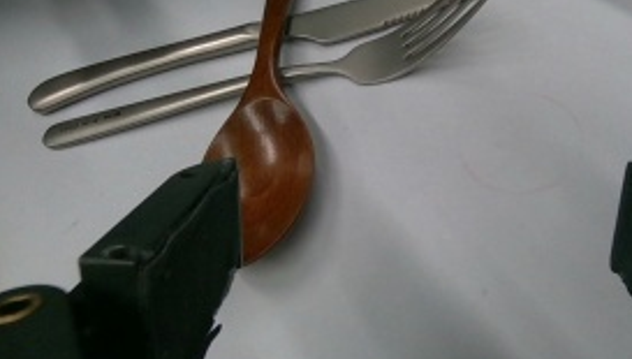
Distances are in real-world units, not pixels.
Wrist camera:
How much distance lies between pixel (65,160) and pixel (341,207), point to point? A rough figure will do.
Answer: 0.12m
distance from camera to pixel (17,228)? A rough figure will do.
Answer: 0.21m
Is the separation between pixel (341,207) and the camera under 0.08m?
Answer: no
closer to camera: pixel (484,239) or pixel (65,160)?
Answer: pixel (484,239)
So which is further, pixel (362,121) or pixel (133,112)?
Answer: pixel (133,112)
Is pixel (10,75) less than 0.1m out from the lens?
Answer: no
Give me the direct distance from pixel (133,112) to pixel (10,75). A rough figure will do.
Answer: 0.10m
